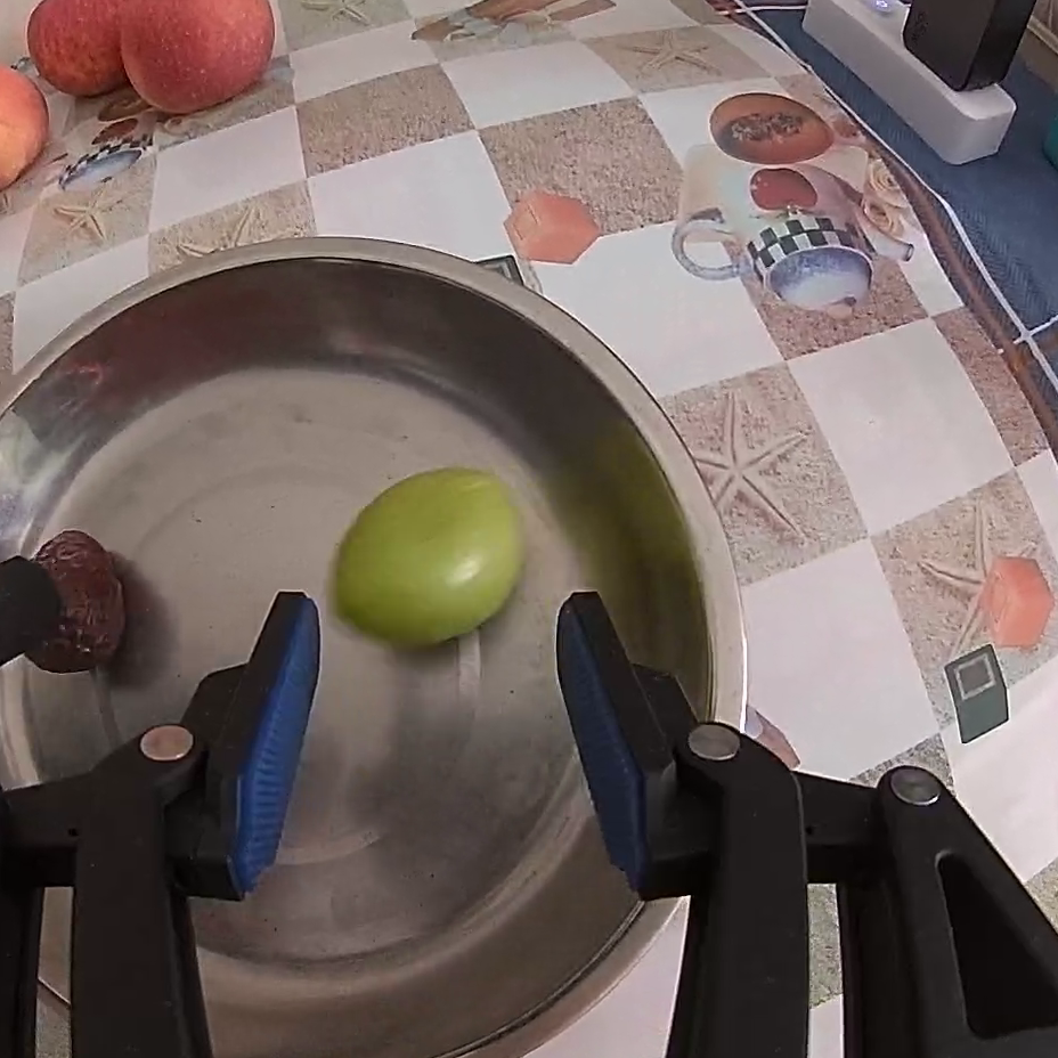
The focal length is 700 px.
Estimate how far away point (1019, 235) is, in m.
0.202
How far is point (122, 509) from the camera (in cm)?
20.9
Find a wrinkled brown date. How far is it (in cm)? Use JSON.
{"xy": [83, 601], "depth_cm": 17.1}
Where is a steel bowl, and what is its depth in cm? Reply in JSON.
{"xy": [436, 1018], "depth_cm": 12.0}
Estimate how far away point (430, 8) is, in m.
0.318
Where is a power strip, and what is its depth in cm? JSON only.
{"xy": [908, 64], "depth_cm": 22.7}
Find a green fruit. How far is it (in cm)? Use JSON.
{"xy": [429, 554], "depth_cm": 16.5}
